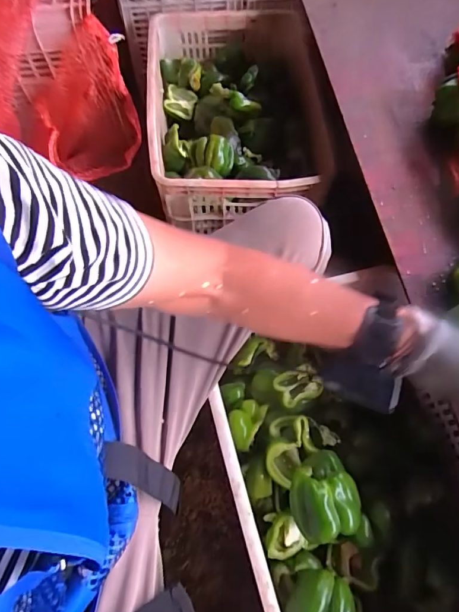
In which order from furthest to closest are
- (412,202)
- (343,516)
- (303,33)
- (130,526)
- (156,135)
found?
(303,33), (156,135), (412,202), (343,516), (130,526)

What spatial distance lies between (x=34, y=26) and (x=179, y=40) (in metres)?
0.317

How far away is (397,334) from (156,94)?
0.748 m

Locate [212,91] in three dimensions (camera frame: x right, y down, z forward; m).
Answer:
(-0.036, -0.530, 0.981)

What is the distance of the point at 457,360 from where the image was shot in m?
0.342

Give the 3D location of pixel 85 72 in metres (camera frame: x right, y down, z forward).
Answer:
(-0.306, -0.503, 0.871)

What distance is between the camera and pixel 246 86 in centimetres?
92.8

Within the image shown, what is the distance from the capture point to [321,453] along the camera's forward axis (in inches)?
23.89

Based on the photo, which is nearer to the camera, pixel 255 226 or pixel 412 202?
pixel 255 226

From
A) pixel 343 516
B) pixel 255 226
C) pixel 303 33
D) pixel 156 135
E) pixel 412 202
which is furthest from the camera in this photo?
pixel 303 33

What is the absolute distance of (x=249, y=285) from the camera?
362 mm

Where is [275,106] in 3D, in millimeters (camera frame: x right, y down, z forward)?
(103, -427, 844)

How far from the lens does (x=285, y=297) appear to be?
362mm

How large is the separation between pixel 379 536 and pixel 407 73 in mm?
822

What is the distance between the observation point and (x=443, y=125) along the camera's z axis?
667 millimetres

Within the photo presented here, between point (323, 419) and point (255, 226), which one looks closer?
point (255, 226)

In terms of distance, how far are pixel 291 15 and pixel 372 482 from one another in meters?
1.012

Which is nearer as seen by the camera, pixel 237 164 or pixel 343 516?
pixel 343 516

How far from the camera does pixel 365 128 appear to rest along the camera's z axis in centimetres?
68.9

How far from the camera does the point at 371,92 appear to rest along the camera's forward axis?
0.727 m

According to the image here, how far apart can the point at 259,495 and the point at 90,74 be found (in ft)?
2.923

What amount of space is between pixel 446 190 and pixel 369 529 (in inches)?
20.99

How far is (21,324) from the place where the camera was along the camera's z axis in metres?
0.222
